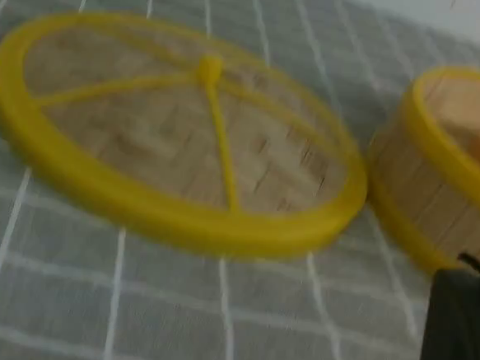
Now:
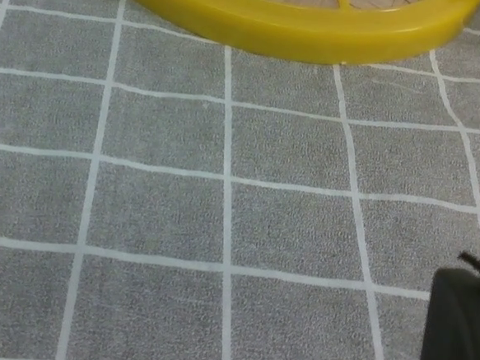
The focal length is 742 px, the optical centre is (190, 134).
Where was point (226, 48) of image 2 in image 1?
[120, 232]
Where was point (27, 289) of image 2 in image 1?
out of view
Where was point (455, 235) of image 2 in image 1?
out of view
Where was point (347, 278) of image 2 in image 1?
out of view
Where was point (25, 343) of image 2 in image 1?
out of view
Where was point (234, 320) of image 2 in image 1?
out of view
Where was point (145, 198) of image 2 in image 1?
out of view
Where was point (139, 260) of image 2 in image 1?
out of view
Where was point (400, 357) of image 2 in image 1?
out of view
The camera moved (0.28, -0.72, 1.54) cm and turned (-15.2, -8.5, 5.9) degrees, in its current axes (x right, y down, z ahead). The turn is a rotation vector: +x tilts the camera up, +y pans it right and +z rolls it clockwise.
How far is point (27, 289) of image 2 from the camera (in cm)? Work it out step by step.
In image 1: out of view, so can't triangulate
Estimated depth ≈ 21.2 cm
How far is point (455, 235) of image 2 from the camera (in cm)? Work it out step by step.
In image 1: out of view, so can't triangulate
Estimated depth ≈ 25.6 cm
